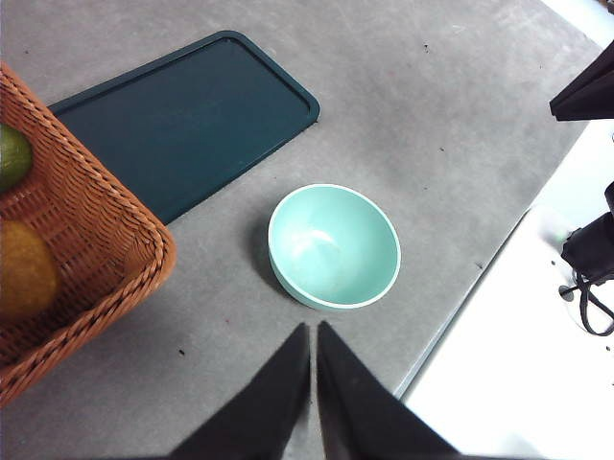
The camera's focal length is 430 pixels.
The dark flat rectangular tray at (182, 125) is more remote from the camera than pixel (121, 328) by 11.0 cm.
